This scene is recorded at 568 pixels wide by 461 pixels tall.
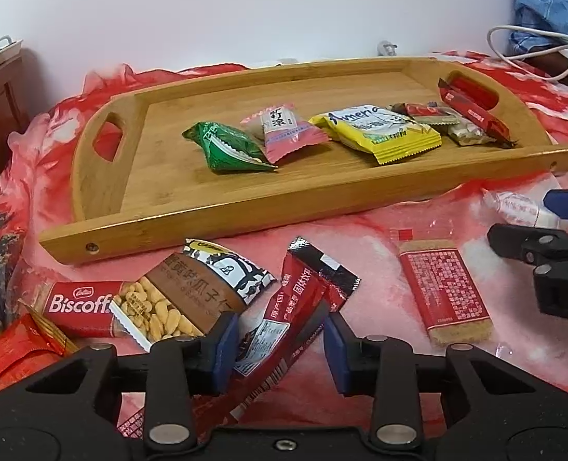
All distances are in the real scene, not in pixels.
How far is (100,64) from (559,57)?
2.691 ft

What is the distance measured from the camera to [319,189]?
212 mm

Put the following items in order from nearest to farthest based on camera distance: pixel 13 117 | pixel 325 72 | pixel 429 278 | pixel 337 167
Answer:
pixel 429 278 → pixel 337 167 → pixel 325 72 → pixel 13 117

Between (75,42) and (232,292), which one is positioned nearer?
(232,292)

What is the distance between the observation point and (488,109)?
31.3 centimetres

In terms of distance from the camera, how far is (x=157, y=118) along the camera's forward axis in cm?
36.2

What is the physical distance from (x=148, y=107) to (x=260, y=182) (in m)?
0.221

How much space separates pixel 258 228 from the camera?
0.221 meters

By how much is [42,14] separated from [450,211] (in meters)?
0.674

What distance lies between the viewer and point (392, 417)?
6.5 centimetres

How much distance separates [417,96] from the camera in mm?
364

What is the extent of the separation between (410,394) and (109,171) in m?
0.252

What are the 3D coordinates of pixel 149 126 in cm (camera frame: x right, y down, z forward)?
(-13.0, -10.0, 34.8)

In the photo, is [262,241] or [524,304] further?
[262,241]

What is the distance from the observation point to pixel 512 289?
179 millimetres

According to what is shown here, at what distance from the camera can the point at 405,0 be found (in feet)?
2.002

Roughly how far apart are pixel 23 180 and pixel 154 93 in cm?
17.0

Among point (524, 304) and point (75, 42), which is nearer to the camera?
point (524, 304)

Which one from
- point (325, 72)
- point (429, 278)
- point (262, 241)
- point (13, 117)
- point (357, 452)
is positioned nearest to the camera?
point (357, 452)

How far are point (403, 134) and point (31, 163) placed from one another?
1.177 ft

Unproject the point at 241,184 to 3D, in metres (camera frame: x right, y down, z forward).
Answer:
(-0.028, -0.030, 0.250)

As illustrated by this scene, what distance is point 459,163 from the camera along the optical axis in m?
0.223

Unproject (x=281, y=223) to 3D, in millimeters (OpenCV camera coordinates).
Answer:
(-1, -4, 222)
